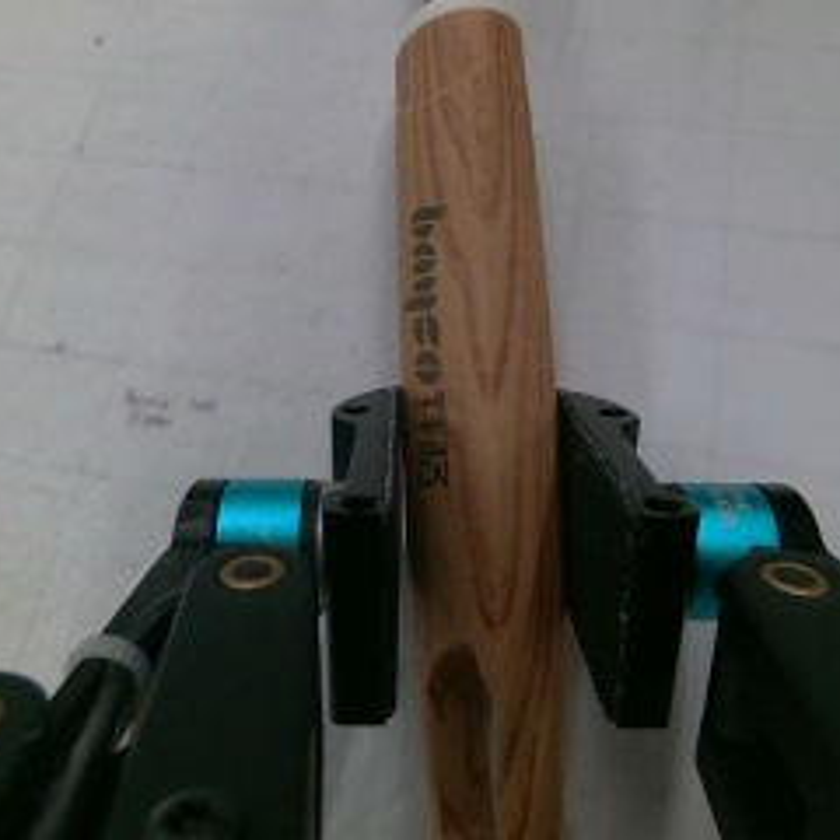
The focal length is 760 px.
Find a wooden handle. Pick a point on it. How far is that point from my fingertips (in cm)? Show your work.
Where the fingertips would meet: at (471, 470), depth: about 11.4 cm
Wooden handle: at (474, 306), depth: about 9.0 cm
Ahead = object depth - fingertip depth = 9.0 - 11.4 = -2.4 cm
Right of the fingertips: about -0.2 cm
Down from the fingertips: about -2.1 cm
Straight-line distance = sqrt(ahead^2 + right^2 + down^2) = sqrt((-2.4)^2 + (-0.2)^2 + (-2.1)^2) = 3.2 cm
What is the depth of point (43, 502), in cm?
12.2
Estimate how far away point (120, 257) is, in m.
0.136
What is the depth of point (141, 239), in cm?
13.7
